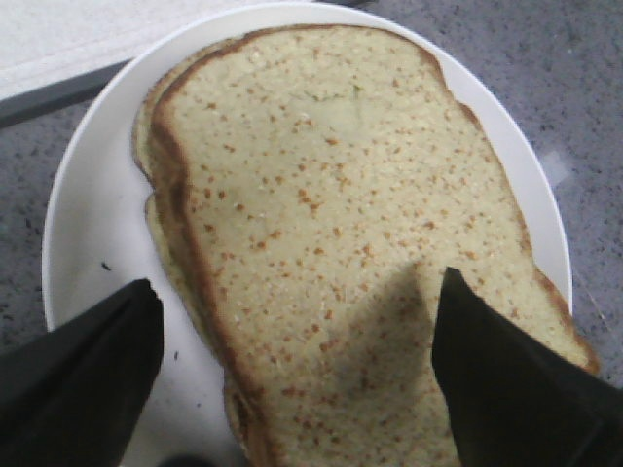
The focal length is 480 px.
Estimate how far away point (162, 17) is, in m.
0.17
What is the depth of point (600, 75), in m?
0.25
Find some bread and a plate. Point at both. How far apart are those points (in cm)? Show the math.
Bread: pixel (316, 165), depth ≈ 12.9 cm
Plate: pixel (98, 247), depth ≈ 14.1 cm
Difference in the image plane ≈ 6.8 cm
Depth difference = 14.1 - 12.9 = 1.2 cm
Straight-line distance = √(difference in the image plane² + depth difference²) = √(6.8² + 1.2²) = 6.9 cm
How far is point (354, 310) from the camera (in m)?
0.13
